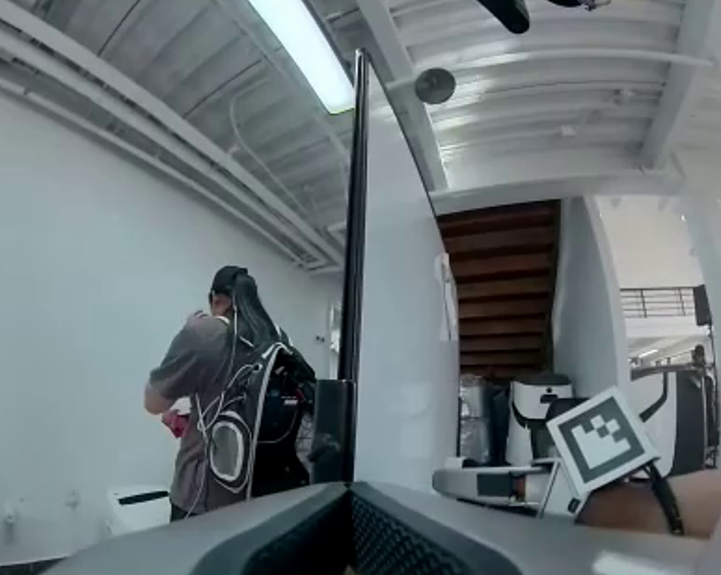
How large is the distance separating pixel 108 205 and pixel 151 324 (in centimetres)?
87.3

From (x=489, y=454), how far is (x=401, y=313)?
2573mm

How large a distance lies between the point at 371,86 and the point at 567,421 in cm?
53.1

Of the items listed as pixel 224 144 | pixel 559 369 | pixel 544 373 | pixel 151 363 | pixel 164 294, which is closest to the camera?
pixel 151 363

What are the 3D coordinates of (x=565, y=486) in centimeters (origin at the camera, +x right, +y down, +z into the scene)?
(15.8, 14.0, 15.3)

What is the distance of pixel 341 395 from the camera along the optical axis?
21.7cm

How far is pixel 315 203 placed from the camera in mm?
2755

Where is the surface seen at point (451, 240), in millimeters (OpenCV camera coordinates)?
(883, -464, 2724)

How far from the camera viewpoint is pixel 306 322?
3229 mm

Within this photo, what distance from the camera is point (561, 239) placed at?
235.0 centimetres

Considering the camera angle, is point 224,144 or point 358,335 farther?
point 224,144

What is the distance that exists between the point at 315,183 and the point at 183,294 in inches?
58.22

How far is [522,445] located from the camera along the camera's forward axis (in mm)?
2070

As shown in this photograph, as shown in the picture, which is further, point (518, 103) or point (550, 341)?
point (550, 341)

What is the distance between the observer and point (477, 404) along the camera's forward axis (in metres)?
2.388

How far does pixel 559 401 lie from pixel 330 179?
7.874ft

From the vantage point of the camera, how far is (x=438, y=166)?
199.0 cm

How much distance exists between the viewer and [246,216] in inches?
92.85

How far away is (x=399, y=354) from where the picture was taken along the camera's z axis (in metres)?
0.386

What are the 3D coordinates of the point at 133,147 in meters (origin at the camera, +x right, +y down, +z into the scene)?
(-1.502, -1.025, 1.529)

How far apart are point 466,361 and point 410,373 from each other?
10.983 feet

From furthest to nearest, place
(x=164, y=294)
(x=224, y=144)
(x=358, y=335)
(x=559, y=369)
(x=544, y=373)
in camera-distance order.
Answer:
(x=559, y=369) → (x=544, y=373) → (x=224, y=144) → (x=164, y=294) → (x=358, y=335)

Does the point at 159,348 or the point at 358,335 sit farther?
the point at 159,348
